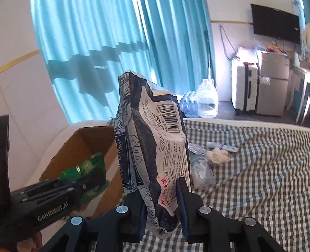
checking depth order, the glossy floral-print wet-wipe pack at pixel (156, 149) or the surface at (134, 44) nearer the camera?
glossy floral-print wet-wipe pack at pixel (156, 149)
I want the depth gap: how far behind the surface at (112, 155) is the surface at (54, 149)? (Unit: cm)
32.3
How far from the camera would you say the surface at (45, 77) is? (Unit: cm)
70.1
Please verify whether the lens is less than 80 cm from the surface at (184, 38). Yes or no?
no
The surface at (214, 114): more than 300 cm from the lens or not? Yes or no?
no
